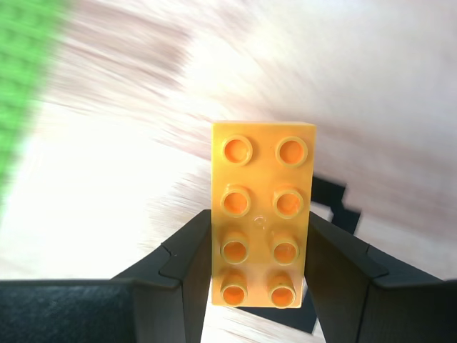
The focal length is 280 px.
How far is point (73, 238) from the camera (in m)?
0.20
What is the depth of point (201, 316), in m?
0.08
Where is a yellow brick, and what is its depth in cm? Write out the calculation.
Pixel: (262, 215)
Opposite edges: (212, 214), (309, 216)
Apparent size = sqrt((309 - 212)^2 + (216 - 214)^2) = 97 px
Real size: about 3.3 cm
Depth = focal length * real size / apparent size = 280 * 3.3 / 97 = 9.5 cm
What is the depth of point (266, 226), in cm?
9.5
